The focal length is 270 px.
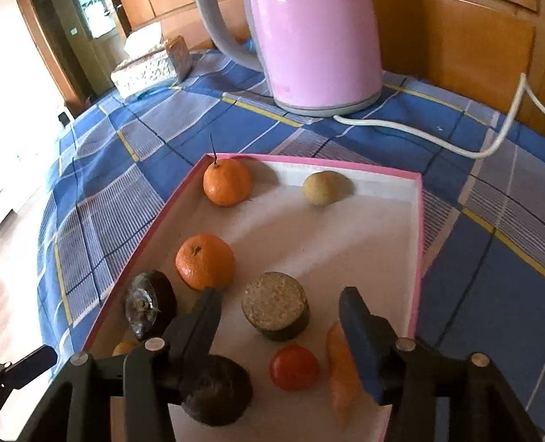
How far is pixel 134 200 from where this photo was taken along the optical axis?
0.281 metres

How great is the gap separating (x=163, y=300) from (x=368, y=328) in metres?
0.126

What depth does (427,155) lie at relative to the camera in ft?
0.722

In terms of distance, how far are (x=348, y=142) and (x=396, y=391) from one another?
0.760 feet

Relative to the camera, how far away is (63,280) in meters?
0.224

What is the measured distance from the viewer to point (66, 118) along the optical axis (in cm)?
167.4

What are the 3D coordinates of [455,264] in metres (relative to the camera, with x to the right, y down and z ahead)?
(0.129, 0.031, 0.156)

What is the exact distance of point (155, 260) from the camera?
0.661 ft

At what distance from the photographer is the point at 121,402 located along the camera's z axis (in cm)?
13.9

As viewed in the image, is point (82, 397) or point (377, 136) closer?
point (82, 397)

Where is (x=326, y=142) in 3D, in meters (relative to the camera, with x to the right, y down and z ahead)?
(0.054, -0.078, 0.254)

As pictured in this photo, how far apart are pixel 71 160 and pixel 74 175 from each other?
0.185 feet

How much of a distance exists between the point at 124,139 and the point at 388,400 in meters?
0.495

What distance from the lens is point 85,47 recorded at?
2.594 m

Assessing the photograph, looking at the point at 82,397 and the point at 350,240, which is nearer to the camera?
the point at 82,397

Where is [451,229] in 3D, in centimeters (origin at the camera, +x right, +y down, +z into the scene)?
(13.6, 0.7, 17.2)

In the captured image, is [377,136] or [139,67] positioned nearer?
[377,136]

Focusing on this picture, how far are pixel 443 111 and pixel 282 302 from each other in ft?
0.957

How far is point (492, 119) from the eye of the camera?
0.233 m

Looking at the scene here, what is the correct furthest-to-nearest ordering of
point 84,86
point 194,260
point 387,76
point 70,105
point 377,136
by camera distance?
point 84,86
point 70,105
point 387,76
point 377,136
point 194,260

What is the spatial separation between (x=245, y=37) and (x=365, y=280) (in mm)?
658

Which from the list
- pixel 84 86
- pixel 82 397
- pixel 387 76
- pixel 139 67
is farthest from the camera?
pixel 84 86

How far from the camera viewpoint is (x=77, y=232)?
10.64 inches
